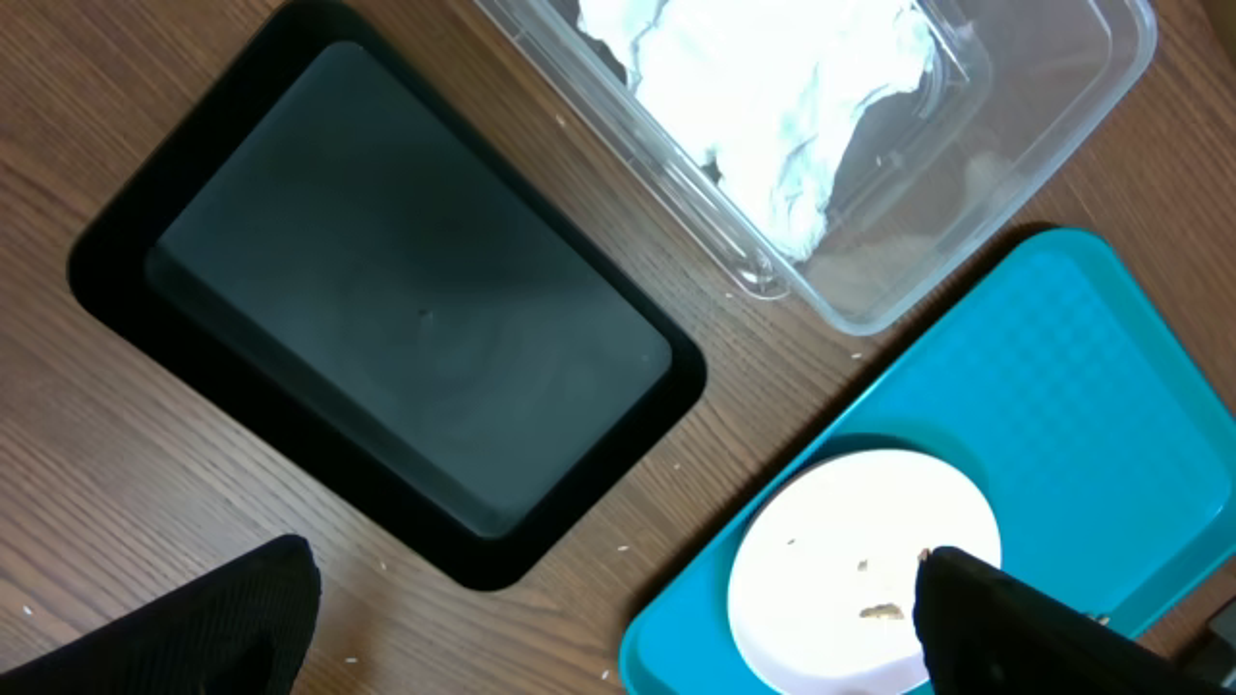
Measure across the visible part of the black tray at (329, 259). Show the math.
Real size ≈ 29.5 cm
Opposite edges: (183, 124), (581, 512)
Size in pixels = sqrt((581 - 183)^2 + (512 - 124)^2) = 556 px
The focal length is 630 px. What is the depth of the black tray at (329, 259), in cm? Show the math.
Distance = focal length * real size / size in pixels = 630 * 29.5 / 556 = 33.4 cm
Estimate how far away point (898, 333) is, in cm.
39.0
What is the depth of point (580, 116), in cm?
33.4
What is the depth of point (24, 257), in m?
0.311
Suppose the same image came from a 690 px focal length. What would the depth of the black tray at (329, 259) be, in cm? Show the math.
Distance = focal length * real size / size in pixels = 690 * 29.5 / 556 = 36.6 cm
